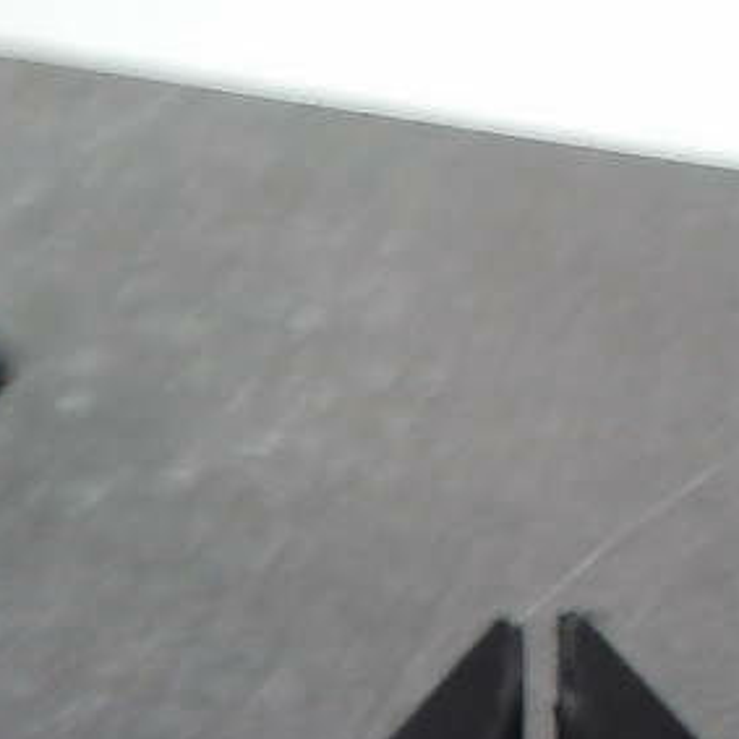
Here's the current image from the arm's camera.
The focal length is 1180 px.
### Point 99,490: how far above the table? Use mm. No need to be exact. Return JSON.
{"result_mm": 0}

